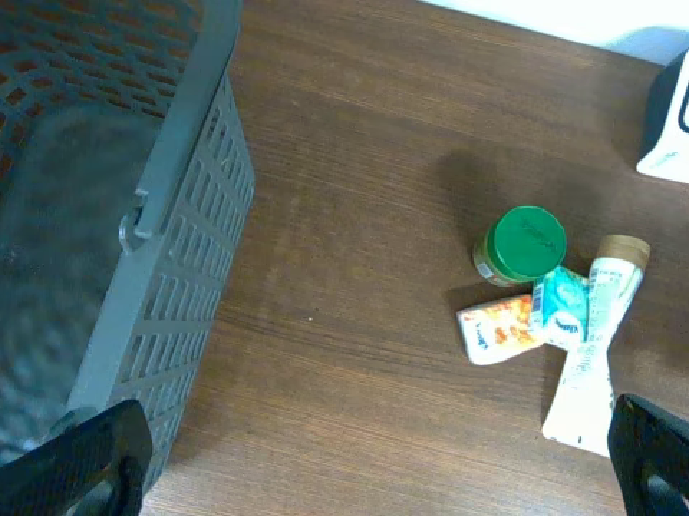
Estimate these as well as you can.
Q: The small teal packet at pixel 559,316 — how far ahead of the fingertips along the approach axis? Report lengths in centimeters.
A: Measured along the approach axis, the fingertips are short of the small teal packet at pixel 559,316 by 31.0 centimetres.
Q: Looking at the image, how far left or right of the fingertips is the small teal packet at pixel 559,316? Report lengths in centimeters.
A: The TCP must translate sideways to align with the small teal packet at pixel 559,316, by 16.9 centimetres right.
